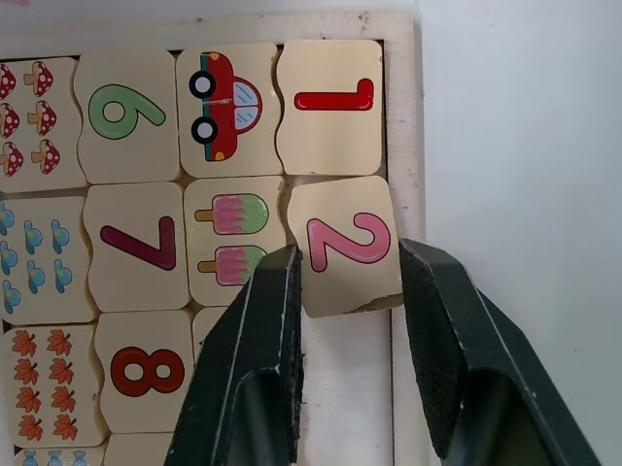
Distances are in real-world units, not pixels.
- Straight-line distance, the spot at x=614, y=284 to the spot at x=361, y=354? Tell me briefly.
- 7.5cm or so.
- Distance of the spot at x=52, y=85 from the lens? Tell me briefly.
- About 10.4cm.
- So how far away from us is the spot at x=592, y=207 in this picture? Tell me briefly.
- Its depth is about 10.5cm.
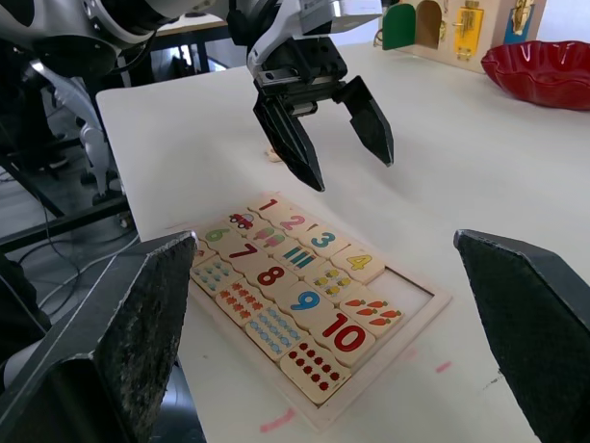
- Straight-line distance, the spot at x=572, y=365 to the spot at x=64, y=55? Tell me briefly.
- 38.5cm or so.
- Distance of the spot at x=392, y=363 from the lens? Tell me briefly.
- About 22.2cm.
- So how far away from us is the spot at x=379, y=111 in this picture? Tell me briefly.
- Its depth is about 30.6cm.
